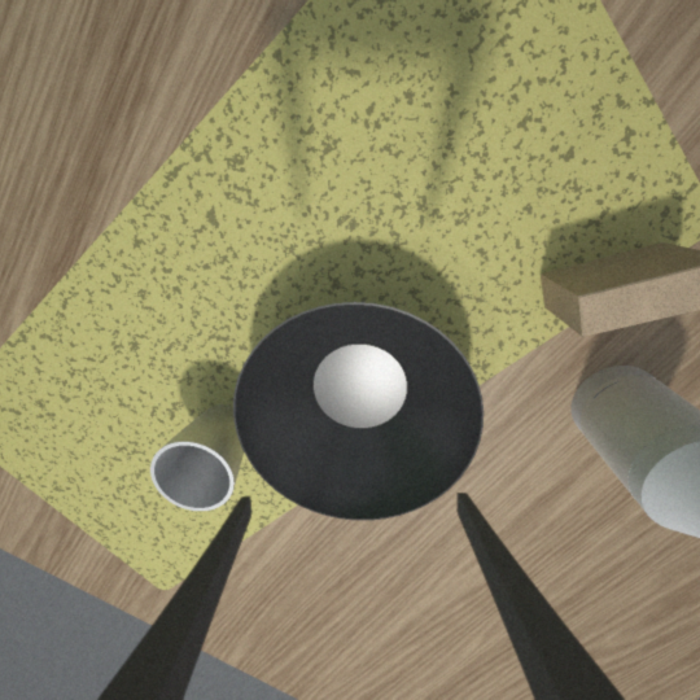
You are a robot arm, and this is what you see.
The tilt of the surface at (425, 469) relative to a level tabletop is 51°.
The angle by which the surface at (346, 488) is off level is 50°.
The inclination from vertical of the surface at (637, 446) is 0°.
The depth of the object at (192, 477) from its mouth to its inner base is 5.9 centimetres.
